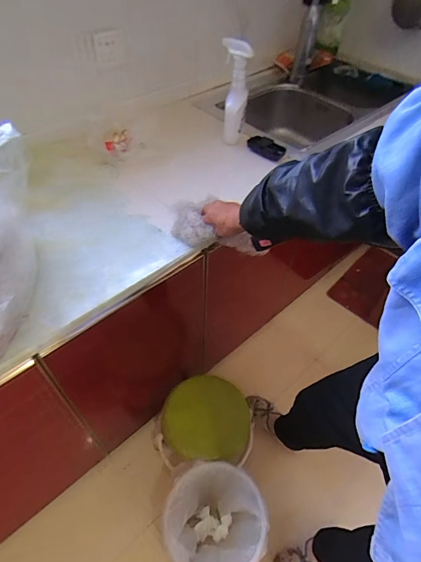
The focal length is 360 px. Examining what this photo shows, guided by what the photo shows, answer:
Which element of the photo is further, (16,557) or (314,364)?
(314,364)

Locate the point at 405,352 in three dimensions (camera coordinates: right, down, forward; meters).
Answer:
(0.165, 0.061, 0.303)

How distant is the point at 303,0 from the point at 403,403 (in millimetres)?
1490

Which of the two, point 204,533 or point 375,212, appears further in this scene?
point 204,533

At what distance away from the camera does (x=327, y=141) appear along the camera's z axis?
1.097 m

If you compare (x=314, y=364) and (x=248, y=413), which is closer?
(x=248, y=413)

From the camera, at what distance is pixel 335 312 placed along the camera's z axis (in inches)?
61.50

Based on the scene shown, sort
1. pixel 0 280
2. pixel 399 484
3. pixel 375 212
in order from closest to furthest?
pixel 399 484, pixel 375 212, pixel 0 280

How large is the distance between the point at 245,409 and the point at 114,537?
54.4 cm

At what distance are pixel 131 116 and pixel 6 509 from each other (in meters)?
1.120

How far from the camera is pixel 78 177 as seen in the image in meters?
0.894

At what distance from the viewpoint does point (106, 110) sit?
100.5 centimetres

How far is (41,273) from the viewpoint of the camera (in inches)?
27.95

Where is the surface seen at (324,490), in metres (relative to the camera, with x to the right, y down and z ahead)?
(0.359, 0.655, 1.123)

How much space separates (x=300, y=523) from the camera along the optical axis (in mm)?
1068

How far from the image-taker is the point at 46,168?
86.0 centimetres

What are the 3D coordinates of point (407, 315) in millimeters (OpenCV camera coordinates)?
(167, 29, 304)

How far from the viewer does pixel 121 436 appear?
116.7 centimetres

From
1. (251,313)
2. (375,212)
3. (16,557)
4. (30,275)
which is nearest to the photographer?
(375,212)

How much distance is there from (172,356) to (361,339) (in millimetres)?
805

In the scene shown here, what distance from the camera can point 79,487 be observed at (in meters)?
1.101

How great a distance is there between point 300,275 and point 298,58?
83.4 centimetres

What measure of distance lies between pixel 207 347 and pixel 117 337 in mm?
356
